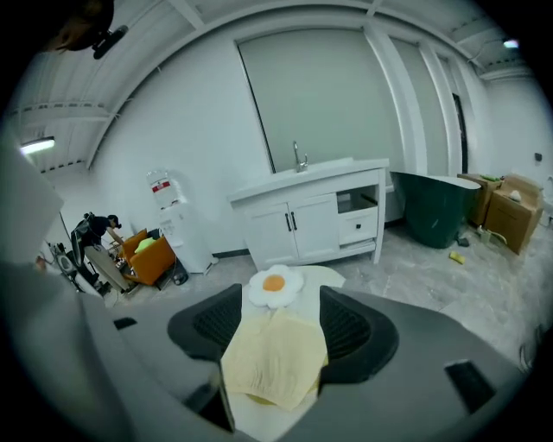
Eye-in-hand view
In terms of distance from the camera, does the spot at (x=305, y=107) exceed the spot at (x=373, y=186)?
Yes.

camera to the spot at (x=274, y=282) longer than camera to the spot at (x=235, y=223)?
No.

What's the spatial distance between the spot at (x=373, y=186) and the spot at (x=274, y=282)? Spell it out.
Thirty-four inches.

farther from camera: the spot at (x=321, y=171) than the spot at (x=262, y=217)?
No.

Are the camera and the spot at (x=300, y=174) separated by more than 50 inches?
No.

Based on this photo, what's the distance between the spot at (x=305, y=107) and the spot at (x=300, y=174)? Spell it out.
Thirty-four inches.

